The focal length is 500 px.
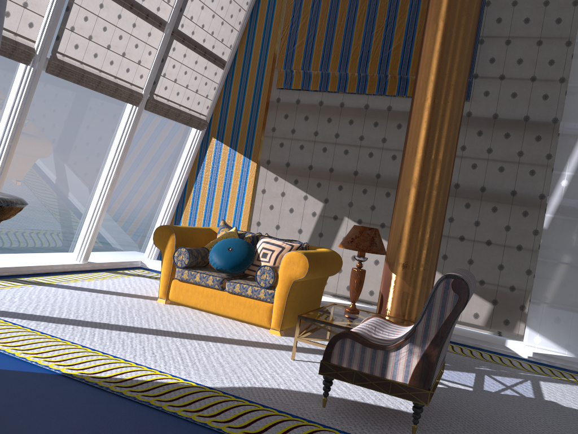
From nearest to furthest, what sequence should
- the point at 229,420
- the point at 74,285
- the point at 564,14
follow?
the point at 229,420 → the point at 74,285 → the point at 564,14

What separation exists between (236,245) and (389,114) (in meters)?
2.86

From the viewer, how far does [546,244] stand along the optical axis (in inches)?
225

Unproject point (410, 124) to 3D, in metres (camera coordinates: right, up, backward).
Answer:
(1.06, 0.93, -4.78)

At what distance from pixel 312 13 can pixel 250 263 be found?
3824 millimetres

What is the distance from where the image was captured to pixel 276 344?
4.39 metres

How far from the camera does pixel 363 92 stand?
6.69 meters

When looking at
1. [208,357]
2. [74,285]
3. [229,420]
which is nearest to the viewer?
[229,420]

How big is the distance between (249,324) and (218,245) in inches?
34.3

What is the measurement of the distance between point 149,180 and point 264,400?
2969cm

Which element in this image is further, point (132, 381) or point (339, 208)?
point (339, 208)

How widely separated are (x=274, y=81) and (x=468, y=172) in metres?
3.02

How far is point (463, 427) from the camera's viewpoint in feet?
10.5

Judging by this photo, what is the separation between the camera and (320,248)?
547 centimetres

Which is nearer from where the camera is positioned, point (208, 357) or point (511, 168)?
point (208, 357)

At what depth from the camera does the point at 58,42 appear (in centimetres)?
495

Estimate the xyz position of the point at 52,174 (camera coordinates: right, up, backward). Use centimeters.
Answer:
(-1321, 253, -2677)

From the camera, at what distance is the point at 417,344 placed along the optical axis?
2.87 m

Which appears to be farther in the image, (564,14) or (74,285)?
(564,14)

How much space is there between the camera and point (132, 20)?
5.62m

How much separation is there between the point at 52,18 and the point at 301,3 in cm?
342

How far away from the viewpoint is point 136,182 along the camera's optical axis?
100ft

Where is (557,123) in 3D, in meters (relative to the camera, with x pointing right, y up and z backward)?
(3.01, 1.16, -5.86)
